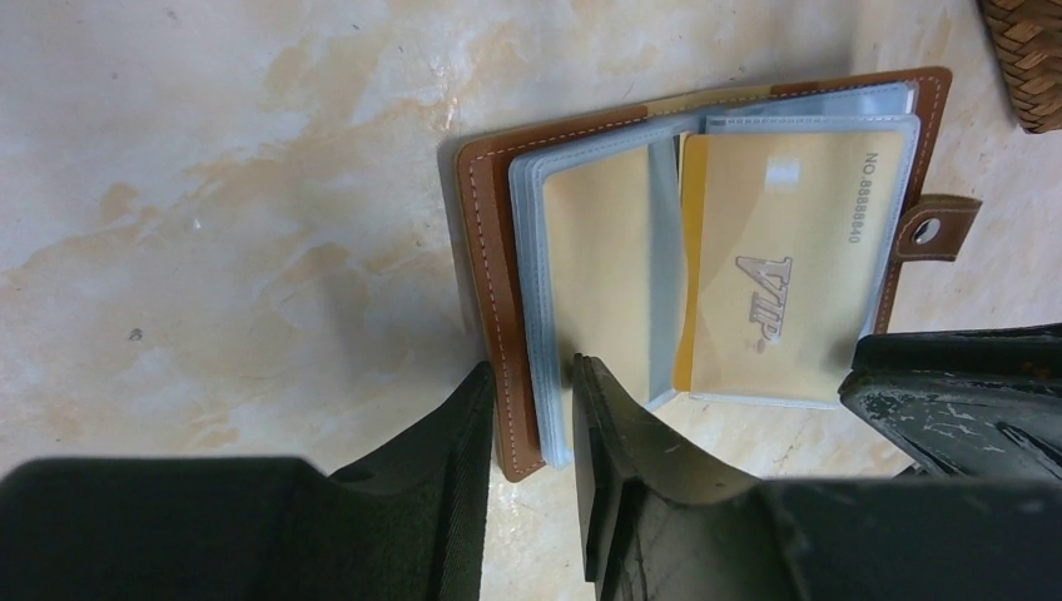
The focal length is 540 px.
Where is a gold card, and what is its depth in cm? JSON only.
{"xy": [787, 193], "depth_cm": 14.6}
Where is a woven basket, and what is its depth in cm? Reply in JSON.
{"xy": [1027, 59], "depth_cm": 22.5}
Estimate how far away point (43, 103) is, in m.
0.09
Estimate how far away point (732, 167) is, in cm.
14.6
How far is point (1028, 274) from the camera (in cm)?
36.9
